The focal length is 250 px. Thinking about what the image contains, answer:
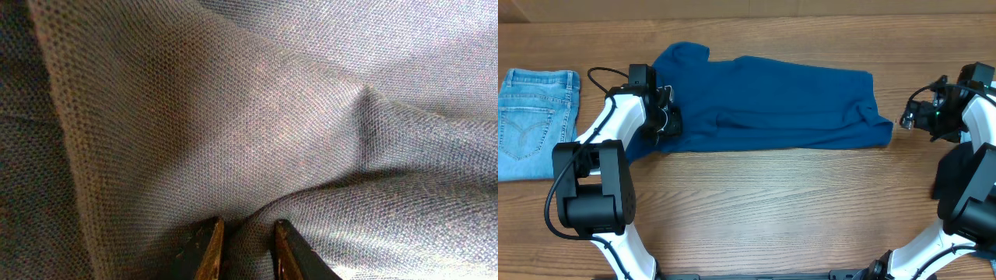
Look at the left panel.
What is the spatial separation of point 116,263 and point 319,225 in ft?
0.215

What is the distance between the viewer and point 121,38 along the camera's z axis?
6.1 cm

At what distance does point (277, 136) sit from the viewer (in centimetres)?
8.5

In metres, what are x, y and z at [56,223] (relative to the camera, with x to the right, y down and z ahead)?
(-0.052, 0.022, 0.068)

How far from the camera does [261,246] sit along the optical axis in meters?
0.088

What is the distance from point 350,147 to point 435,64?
51 mm

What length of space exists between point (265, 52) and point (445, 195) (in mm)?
82

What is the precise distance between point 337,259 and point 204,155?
0.064m

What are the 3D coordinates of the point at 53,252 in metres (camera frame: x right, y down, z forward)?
(-0.054, 0.031, 0.068)

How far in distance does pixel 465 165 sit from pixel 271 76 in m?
0.085

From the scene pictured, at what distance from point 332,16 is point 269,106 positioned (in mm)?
40

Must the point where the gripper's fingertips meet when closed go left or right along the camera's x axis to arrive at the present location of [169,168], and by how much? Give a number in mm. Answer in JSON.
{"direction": "left", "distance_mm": 23}

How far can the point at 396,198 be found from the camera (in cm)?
9.1

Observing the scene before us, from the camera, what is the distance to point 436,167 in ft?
0.326

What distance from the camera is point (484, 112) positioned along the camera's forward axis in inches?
4.53

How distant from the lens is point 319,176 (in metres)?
0.096

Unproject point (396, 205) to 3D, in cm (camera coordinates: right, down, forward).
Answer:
(5.2, 2.3, 9.0)

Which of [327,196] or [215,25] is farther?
[327,196]

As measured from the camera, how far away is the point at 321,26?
0.285 feet

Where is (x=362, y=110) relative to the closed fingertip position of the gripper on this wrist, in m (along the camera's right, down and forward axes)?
(0.045, -0.045, 0.003)

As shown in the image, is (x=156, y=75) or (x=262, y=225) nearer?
(x=156, y=75)

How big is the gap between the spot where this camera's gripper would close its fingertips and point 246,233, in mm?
6

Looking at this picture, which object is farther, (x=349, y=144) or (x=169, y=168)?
(x=349, y=144)

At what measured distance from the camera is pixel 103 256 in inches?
2.66
